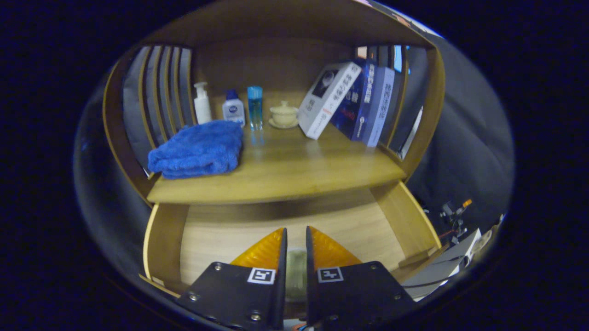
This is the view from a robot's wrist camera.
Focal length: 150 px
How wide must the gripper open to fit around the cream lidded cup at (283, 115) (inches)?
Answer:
About 2.8 in
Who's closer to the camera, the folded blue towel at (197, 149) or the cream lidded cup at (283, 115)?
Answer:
The folded blue towel
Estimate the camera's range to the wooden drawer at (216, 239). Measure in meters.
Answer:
About 0.251 m
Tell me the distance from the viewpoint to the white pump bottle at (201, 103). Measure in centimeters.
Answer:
About 31.0 cm
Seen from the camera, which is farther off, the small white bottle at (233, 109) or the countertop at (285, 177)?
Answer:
The small white bottle
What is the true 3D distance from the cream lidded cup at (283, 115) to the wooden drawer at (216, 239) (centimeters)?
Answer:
About 37.4 cm
